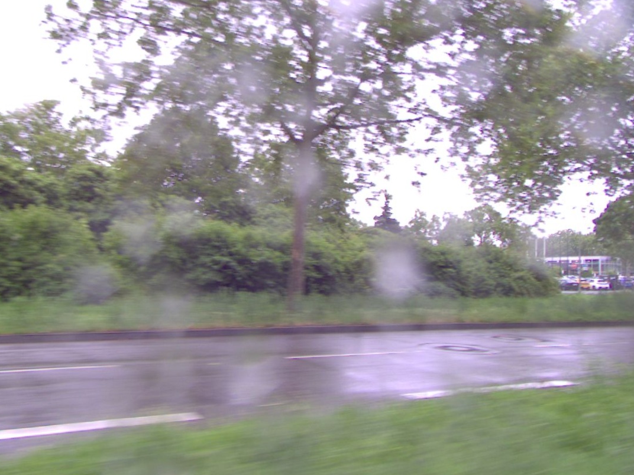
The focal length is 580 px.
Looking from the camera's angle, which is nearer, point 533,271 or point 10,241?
point 10,241

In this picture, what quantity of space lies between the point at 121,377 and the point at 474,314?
397 inches

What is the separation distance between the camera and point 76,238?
20461 millimetres

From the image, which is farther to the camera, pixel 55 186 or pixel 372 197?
pixel 55 186

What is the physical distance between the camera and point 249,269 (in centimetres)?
2357

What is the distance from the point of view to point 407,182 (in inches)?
735

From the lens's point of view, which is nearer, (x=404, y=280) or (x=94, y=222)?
(x=94, y=222)

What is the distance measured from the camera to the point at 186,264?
2322 cm

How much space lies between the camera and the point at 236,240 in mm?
24214

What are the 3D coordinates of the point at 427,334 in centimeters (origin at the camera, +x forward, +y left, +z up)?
(1374, -248, -214)

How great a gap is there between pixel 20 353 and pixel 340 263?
17.4 meters

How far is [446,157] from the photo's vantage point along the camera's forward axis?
18891 mm

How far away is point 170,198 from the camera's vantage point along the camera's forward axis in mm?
32334

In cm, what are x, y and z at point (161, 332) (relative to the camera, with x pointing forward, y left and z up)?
(1180, 326, -190)

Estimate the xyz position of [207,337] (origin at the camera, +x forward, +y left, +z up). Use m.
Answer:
(12.60, 2.43, -2.13)

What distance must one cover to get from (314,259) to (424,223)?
50.0 meters

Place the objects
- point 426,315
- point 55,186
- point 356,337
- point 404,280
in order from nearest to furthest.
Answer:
point 356,337 → point 426,315 → point 55,186 → point 404,280

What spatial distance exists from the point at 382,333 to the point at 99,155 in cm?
2756

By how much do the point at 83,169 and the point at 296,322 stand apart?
63.9 feet

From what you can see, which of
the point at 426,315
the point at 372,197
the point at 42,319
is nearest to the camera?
the point at 42,319

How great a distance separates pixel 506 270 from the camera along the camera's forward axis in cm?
3831

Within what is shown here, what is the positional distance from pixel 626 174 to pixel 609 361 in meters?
20.2

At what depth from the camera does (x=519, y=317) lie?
58.4ft
